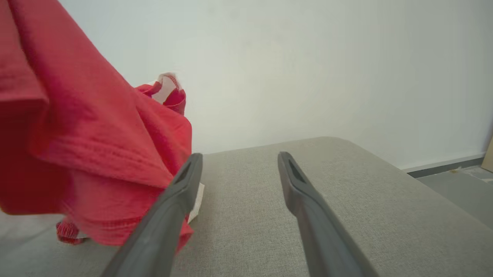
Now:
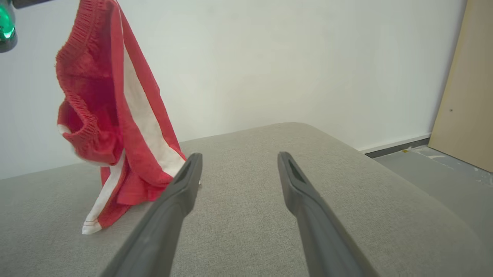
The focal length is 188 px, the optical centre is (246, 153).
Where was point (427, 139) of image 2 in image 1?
[481, 159]
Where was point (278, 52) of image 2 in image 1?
[314, 63]
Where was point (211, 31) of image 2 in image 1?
[245, 43]
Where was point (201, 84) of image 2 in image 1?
[232, 96]
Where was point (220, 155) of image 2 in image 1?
[252, 175]
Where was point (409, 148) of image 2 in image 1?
[458, 168]
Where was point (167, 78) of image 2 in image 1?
[200, 90]
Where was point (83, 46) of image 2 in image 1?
moved
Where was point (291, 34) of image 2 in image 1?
[329, 44]
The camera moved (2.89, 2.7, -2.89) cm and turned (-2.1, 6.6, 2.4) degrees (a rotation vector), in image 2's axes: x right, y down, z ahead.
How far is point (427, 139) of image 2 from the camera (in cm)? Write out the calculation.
In image 1: (481, 159)
Lens distortion: too large to triangulate
Depth: about 95.8 cm
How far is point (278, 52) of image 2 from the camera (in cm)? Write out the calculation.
In image 1: (314, 63)
Lens distortion: small
With the camera's turn undone = (314, 63) rotated by (2.1, -6.6, -2.4) degrees = (288, 55)
Shift in x = 288 - 278 = 10 px
Pixels from centre = 288 - 246 = 42 px
Depth = (focal length * move right - pixels from centre * move ahead) / shift = (188 * 2.89 - 42 * (-2.89)) / 10 = (543.32 - (-121.38)) / 10 = 664.7 / 10 = 66.5 cm
